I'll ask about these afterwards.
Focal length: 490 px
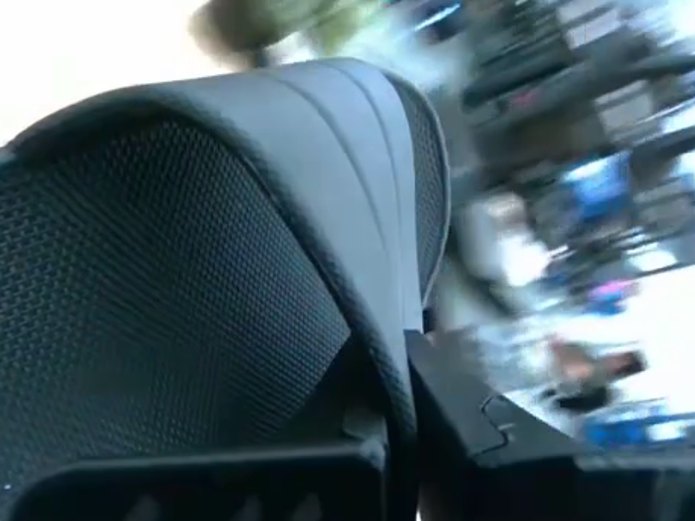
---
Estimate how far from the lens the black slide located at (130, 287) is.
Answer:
3.8 in
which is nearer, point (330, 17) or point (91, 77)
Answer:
Point (91, 77)
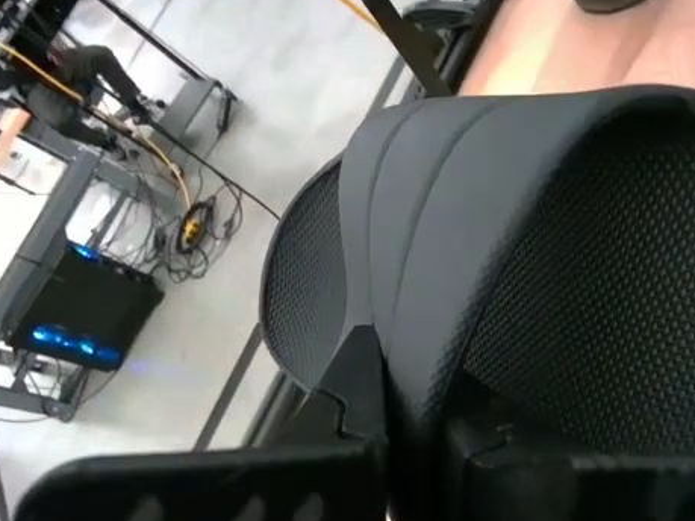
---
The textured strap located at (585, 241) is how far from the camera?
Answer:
4.7 in
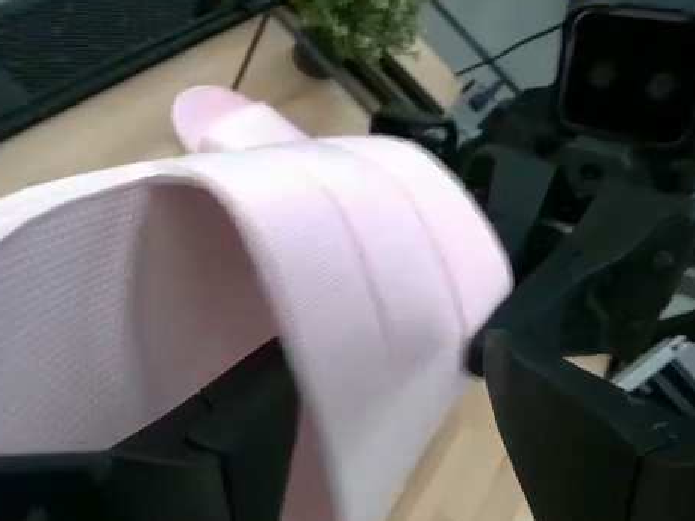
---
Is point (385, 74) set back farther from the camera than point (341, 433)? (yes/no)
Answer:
Yes
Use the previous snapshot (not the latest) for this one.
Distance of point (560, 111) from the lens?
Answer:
2.9 in
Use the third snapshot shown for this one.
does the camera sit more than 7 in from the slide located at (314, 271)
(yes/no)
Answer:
No
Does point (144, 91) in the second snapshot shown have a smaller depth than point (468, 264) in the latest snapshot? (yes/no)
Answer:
No
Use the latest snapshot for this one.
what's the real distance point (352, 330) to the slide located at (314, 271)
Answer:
0.6 in
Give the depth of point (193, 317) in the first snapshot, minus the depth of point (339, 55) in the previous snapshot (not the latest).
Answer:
-82.4 in
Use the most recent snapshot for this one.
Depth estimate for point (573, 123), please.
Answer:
7.0 in
